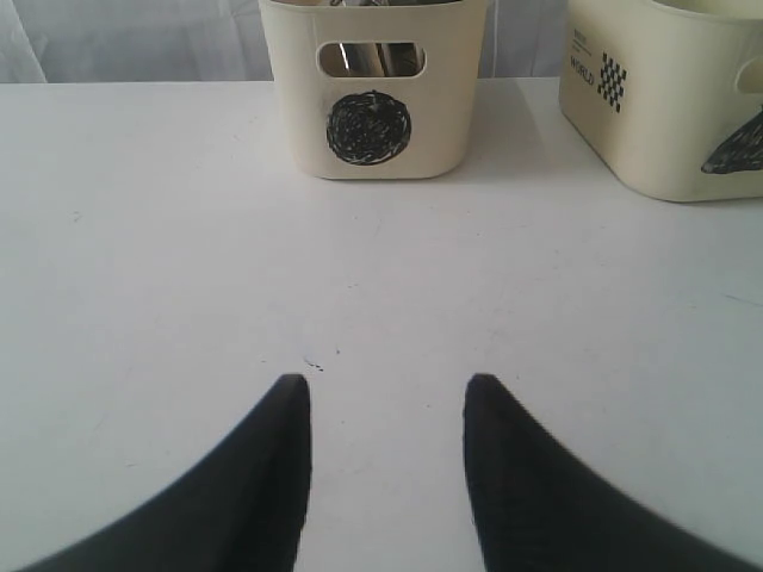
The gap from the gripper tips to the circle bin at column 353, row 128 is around 36.8 centimetres.
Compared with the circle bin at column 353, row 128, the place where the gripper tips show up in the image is lower.
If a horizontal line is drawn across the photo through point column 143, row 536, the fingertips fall above it.
